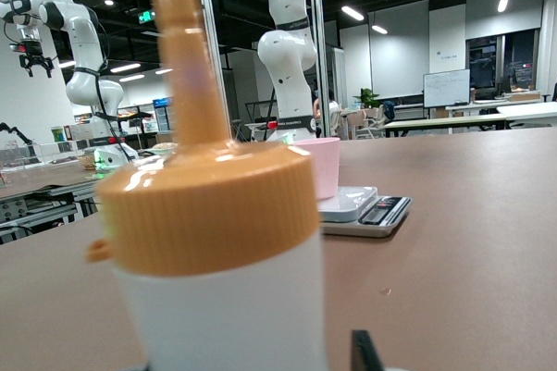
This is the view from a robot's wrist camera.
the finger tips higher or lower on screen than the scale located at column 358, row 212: lower
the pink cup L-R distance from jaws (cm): right 5.0
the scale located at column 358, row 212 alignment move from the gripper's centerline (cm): right 9.5, up 2.4
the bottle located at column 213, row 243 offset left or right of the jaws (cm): left 1.0
